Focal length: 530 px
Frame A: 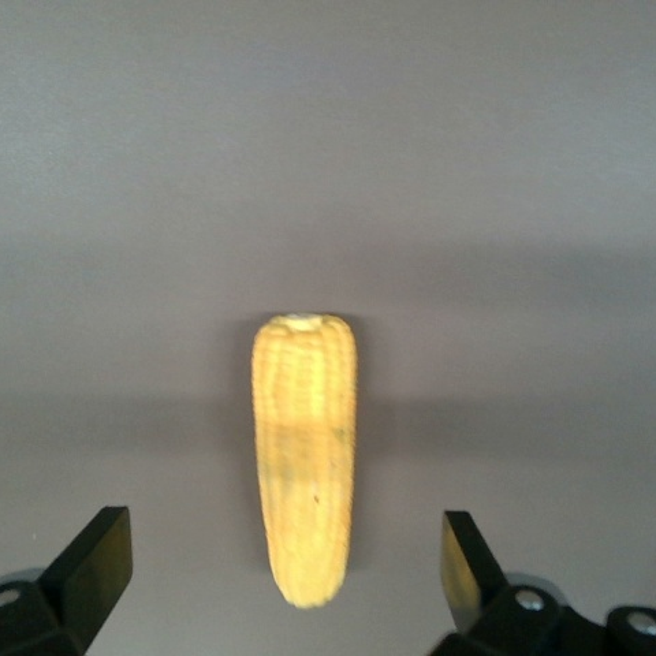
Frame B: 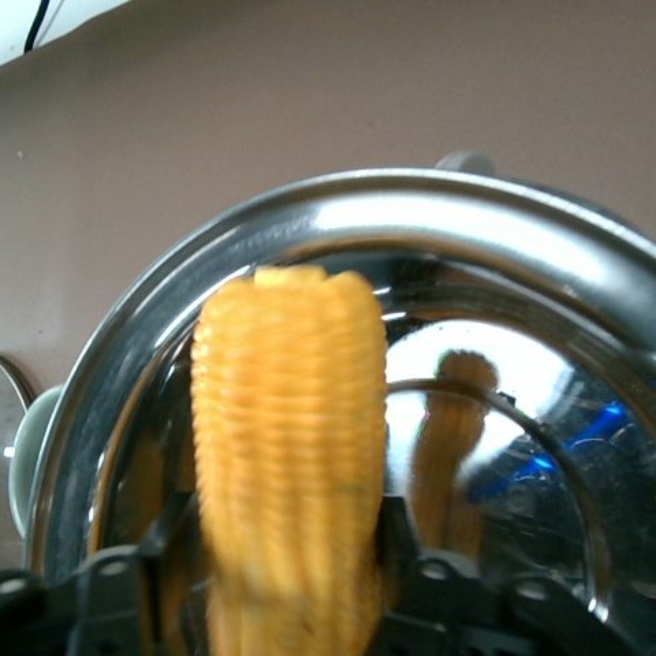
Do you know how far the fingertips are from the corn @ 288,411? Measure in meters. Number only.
0.052

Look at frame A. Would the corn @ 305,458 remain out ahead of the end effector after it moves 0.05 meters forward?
Yes.

